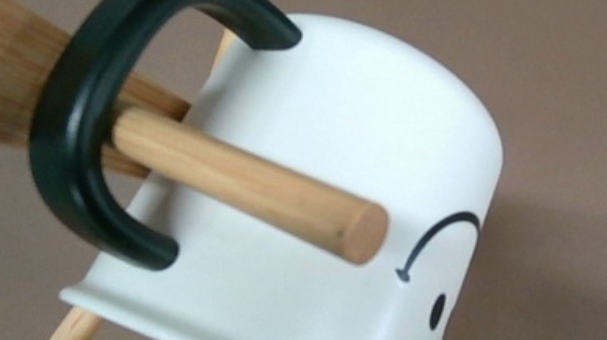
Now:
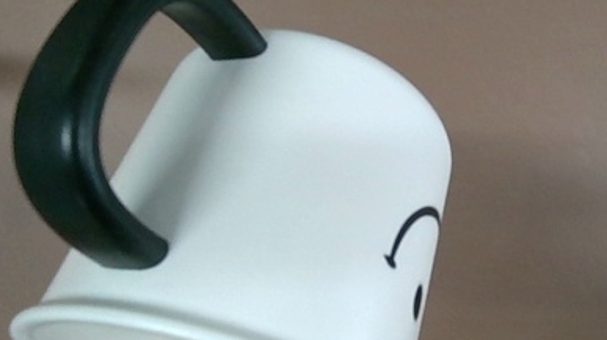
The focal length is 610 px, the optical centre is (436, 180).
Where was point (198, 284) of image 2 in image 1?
moved
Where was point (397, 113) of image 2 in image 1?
moved
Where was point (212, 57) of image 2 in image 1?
moved
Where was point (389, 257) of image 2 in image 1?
moved
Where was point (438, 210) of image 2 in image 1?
moved
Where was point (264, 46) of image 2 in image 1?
moved
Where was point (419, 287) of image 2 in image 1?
moved
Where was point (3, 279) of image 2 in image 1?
out of view
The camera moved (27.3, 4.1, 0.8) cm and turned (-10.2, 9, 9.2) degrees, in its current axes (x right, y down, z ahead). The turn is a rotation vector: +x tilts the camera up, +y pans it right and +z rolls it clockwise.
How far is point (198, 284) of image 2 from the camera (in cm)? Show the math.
In image 1: it moved, so can't triangulate
Estimated depth ~ 11.8 cm
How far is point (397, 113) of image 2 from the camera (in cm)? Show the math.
In image 1: it moved, so can't triangulate
Estimated depth ~ 15.5 cm
